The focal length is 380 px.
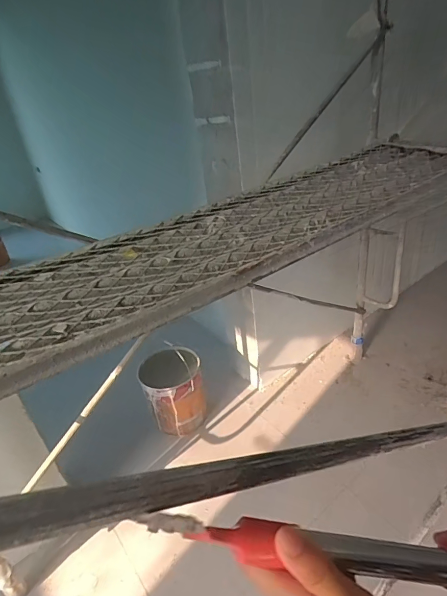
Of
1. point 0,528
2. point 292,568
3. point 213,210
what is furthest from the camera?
point 213,210

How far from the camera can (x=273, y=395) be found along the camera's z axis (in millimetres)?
2078

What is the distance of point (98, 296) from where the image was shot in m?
0.739

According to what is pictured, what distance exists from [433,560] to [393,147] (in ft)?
5.329

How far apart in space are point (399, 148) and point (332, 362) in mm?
1257

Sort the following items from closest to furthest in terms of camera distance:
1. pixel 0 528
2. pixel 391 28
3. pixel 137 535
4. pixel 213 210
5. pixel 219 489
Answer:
pixel 0 528 → pixel 219 489 → pixel 213 210 → pixel 137 535 → pixel 391 28

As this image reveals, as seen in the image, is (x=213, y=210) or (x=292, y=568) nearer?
(x=292, y=568)

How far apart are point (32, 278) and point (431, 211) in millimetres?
1092

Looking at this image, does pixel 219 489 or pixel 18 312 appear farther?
pixel 18 312

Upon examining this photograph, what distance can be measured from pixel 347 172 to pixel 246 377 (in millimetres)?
1430

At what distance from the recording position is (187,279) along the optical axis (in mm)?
746

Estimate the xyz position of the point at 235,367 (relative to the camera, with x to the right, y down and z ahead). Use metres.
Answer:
(0.075, 0.434, 2.347)

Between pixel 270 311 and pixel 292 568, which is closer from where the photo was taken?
pixel 292 568

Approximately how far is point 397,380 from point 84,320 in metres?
1.970

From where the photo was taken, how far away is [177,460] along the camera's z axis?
1762mm

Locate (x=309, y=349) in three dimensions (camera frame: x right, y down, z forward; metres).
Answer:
(0.531, 0.317, 2.327)

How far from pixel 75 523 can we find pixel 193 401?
5.482 ft

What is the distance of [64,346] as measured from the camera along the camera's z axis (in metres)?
0.561

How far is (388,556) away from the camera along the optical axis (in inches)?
9.72

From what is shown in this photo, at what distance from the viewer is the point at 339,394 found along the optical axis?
2.006 meters

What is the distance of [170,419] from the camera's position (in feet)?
6.054

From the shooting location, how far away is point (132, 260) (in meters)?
0.881

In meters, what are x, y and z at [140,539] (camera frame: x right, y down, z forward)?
(-0.356, 1.036, 1.615)
